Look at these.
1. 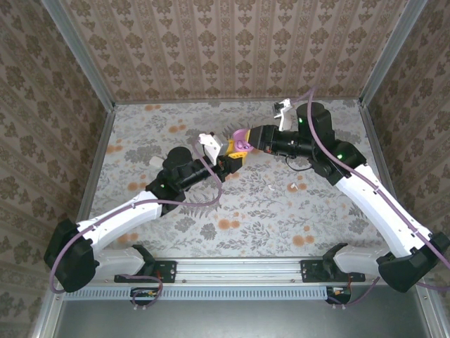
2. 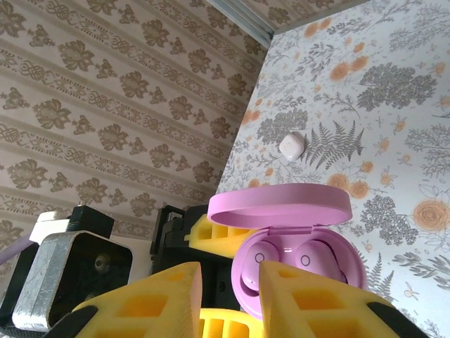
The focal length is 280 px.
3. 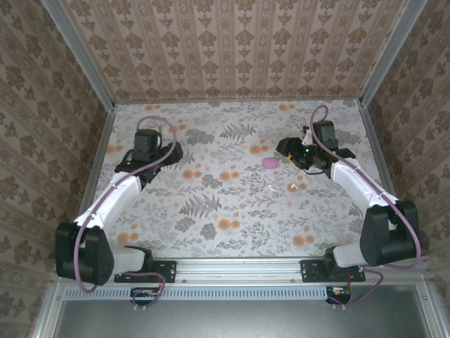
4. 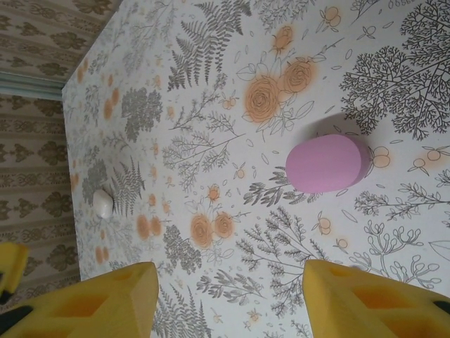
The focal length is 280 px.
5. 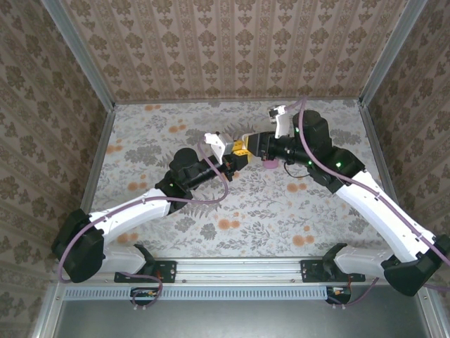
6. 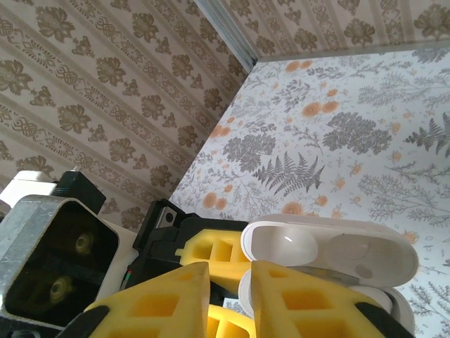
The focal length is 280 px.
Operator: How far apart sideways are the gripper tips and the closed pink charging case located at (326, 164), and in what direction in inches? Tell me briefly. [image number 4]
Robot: 2.8 inches to the right, roughly.
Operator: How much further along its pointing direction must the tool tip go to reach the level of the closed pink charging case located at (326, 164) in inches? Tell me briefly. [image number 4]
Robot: Close to 4.3 inches.
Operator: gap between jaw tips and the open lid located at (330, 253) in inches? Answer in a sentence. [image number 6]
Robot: I'd put it at 1.4 inches.
